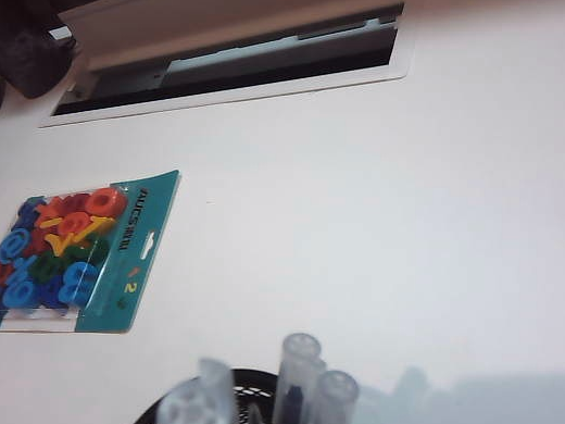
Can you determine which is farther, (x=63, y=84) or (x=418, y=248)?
(x=63, y=84)

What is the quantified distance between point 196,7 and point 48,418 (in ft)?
1.21

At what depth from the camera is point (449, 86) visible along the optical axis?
0.32 m

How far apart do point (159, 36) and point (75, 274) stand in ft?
0.91

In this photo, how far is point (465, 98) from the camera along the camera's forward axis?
0.996ft

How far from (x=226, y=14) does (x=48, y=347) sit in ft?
1.07

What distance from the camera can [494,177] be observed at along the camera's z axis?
0.871ft

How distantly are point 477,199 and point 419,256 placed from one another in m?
0.04

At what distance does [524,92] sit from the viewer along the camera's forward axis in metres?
0.29

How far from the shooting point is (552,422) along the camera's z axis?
0.635 feet

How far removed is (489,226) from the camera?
0.823 feet

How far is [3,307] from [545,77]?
39.9 centimetres

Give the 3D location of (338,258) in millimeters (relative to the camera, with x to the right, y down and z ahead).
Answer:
(31, 26, 277)

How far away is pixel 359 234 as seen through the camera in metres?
0.28

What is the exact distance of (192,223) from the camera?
34.4 cm

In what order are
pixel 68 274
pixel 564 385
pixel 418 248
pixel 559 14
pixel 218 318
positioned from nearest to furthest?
1. pixel 564 385
2. pixel 418 248
3. pixel 218 318
4. pixel 559 14
5. pixel 68 274

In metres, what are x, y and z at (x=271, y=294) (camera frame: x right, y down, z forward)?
(-0.007, 0.047, 0.283)

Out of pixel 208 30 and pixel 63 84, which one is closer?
pixel 208 30

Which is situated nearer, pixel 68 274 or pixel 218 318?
pixel 218 318

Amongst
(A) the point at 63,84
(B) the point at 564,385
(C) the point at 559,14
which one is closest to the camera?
(B) the point at 564,385

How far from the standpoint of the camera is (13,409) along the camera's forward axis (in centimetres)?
31.7

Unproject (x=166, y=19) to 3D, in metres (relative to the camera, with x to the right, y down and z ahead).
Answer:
(-0.114, -0.190, 0.492)

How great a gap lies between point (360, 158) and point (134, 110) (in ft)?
0.82
